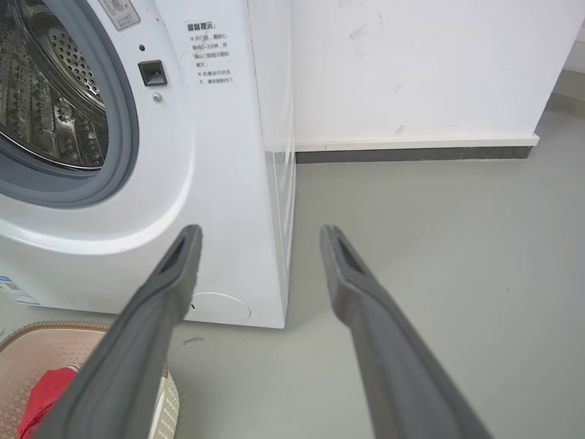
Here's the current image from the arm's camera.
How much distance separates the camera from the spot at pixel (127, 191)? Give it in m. 0.369
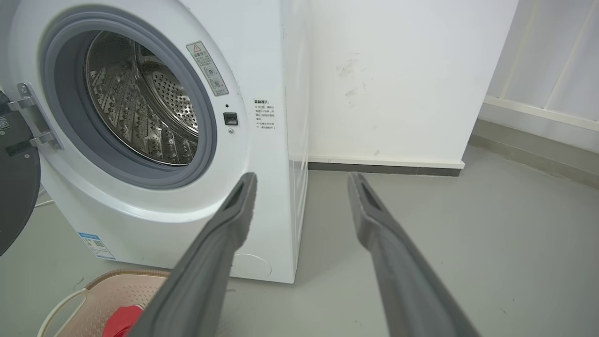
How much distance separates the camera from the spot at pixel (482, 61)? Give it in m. 0.805
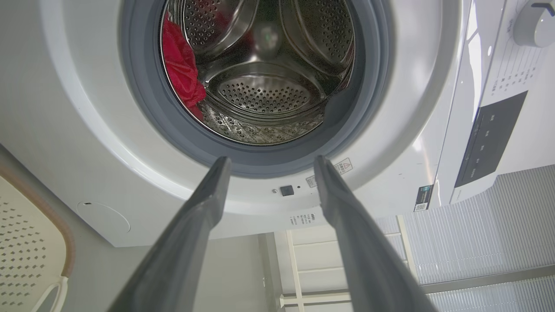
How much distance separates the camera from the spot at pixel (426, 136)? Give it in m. 0.303
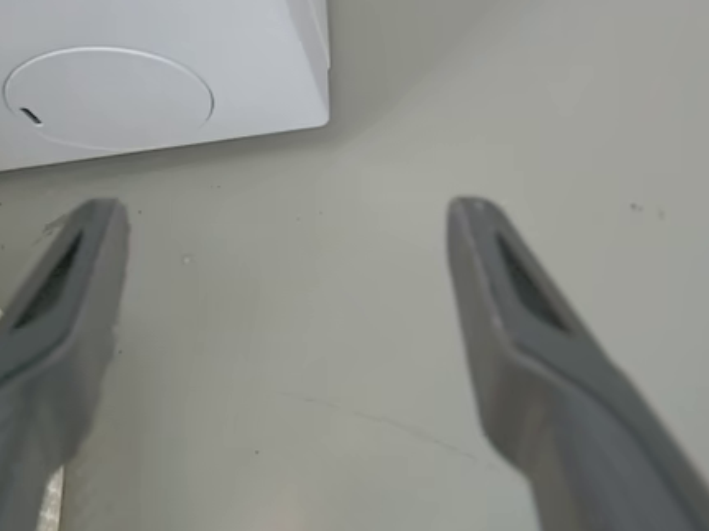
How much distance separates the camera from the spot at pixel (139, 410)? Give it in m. 0.472
